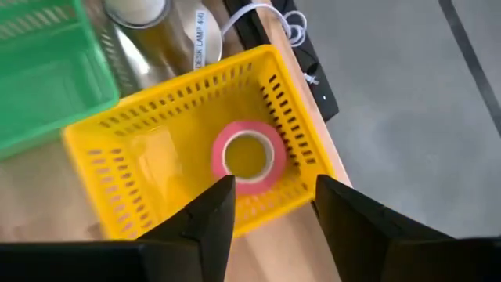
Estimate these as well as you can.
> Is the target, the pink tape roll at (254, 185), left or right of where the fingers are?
Hmm, left.
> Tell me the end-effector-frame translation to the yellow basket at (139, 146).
Using the gripper's own axes, the move from the fingertips to the yellow basket at (139, 146) is 0.109 m left, 0.022 m down and 0.102 m forward.
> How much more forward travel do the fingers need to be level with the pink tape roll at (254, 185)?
About 0.078 m along the axis.
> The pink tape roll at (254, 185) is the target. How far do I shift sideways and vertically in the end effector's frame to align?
The gripper should go 0.012 m left and 0.046 m down.
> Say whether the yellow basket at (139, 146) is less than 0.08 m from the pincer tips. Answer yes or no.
No
